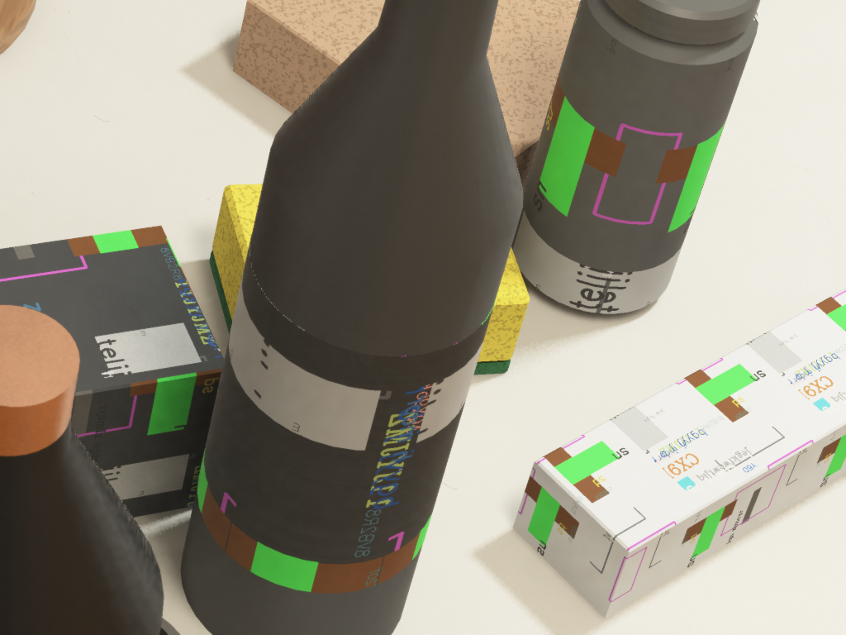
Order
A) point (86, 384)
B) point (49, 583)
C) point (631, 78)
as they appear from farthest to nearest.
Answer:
point (631, 78) → point (86, 384) → point (49, 583)

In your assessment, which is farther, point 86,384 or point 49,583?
point 86,384

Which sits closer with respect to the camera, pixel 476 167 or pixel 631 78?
pixel 476 167

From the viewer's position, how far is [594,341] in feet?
3.880

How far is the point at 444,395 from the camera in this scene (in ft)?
3.188

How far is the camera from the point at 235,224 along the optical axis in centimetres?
113.5

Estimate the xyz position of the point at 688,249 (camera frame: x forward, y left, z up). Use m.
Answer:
(1.227, -0.101, 0.026)

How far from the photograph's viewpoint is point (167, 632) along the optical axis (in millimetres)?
937

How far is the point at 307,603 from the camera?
1.025 meters

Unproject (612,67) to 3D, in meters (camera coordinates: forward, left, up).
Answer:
(1.109, -0.065, 0.086)

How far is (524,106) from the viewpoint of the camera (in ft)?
3.965

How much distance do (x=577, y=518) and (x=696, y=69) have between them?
159mm

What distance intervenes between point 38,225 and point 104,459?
146mm

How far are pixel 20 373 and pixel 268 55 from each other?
21.56 inches

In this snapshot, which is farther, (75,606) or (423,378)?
(423,378)

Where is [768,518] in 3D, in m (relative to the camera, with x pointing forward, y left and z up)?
(1.136, -0.122, -0.071)

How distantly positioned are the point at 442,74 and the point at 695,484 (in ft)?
0.808

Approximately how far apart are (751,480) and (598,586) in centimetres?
6.5

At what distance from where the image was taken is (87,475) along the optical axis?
723 mm

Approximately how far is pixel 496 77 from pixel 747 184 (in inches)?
4.49

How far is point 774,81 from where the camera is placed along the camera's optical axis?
130.7cm

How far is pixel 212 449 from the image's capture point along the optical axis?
3.334 feet

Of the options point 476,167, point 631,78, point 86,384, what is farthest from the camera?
point 631,78
